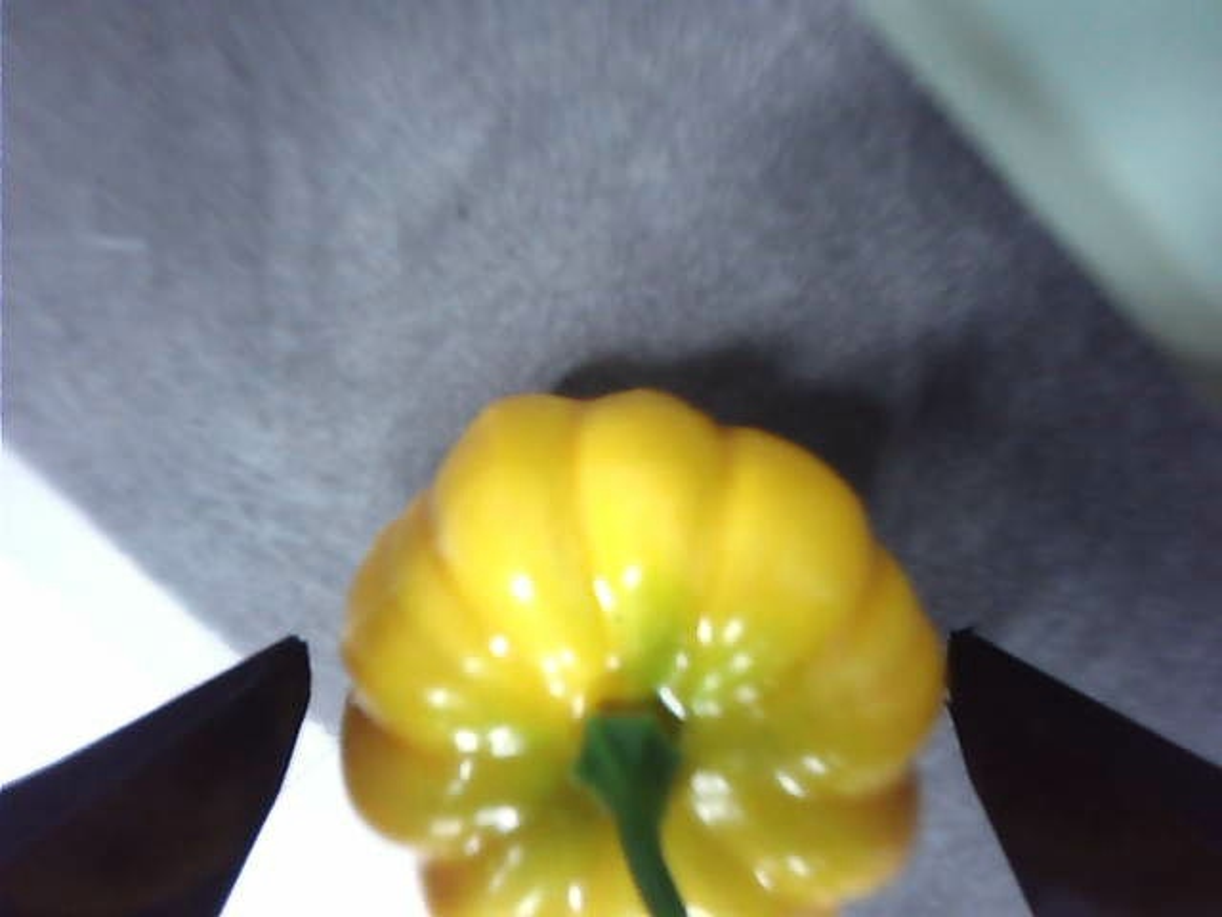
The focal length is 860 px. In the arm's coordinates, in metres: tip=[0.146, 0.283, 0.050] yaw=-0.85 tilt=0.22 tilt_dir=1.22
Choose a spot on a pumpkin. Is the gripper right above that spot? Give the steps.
Pumpkin: pixel (640, 640)
Going straight down, the gripper lands at: (633, 663)
Error right in the image ≈ 0.003 m
Error up in the image ≈ 0.014 m
Image right, in the arm's axes = (cos(yaw), sin(yaw)) = (cos(-0.85), sin(-0.85)) = (0.660, -0.751)
Image up, in the arm's axes = (-sin(yaw), cos(yaw)) = (0.751, 0.660)
Move = error right * image right + error up * image up = 0.003 * (0.660, -0.751) + 0.014 * (0.751, 0.660) = (0.012, 0.007) m
Target = tip + move = (0.146, 0.283) + (0.012, 0.007) = (0.158, 0.290) m
Distance to move = sqrt(0.012^2 + 0.007^2) = 0.014 m
Lined up (within 0.02 m)? 0.014 < 0.02, so yes
